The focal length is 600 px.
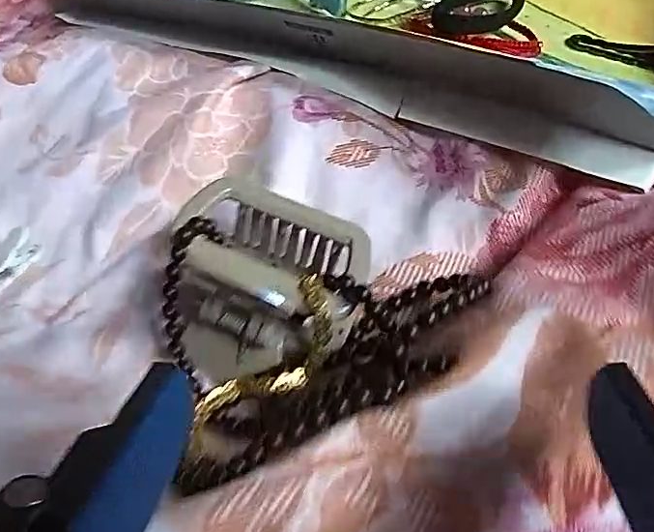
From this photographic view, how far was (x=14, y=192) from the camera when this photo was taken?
0.751 feet

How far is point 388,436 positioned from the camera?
0.132 meters

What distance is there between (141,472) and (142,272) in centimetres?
12.1

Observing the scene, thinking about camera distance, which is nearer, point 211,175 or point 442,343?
point 442,343

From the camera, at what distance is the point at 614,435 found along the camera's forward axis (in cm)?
9.3

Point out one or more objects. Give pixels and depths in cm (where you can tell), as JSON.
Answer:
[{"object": "metal comb clip", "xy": [284, 257], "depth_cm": 18.2}, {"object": "dark bead chain", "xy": [381, 344]}]

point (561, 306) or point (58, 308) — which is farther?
point (58, 308)

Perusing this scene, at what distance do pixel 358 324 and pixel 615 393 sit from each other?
85 mm

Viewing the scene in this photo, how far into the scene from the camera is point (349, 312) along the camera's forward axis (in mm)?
168

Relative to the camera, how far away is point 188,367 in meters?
0.175

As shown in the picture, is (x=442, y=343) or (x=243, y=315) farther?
(x=243, y=315)

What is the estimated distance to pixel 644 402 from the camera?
0.090m

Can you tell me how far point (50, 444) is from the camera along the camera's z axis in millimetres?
154

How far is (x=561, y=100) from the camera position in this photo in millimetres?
204

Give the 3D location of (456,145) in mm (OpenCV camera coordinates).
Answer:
(52, -48, 230)

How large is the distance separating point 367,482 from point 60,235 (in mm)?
155

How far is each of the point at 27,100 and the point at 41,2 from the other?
0.135 meters

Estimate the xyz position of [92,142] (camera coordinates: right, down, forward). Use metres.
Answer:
(-0.100, -0.050, 0.233)
